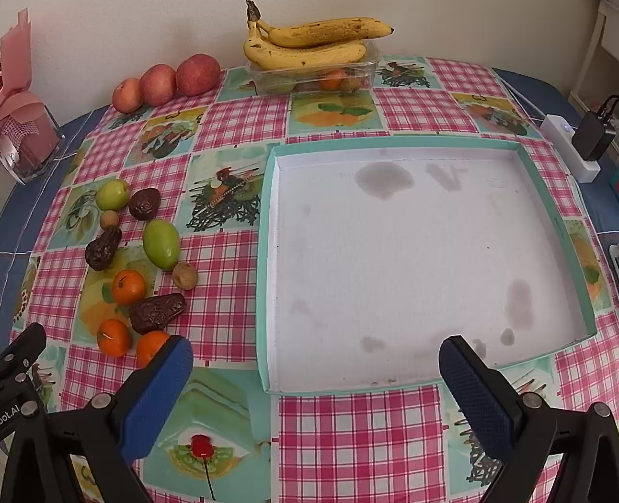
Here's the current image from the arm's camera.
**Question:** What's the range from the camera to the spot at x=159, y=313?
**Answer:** 22.7cm.

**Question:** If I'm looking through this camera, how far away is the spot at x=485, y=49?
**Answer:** 39.9cm.

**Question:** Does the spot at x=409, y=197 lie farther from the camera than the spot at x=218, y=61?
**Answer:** No.

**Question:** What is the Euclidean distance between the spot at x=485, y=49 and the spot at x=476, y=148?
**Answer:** 34.1cm.

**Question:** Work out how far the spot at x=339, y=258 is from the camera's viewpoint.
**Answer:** 25.6cm.

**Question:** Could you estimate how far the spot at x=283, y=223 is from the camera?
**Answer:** 28.0cm.

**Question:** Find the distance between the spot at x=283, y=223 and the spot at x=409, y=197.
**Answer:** 12.7cm.

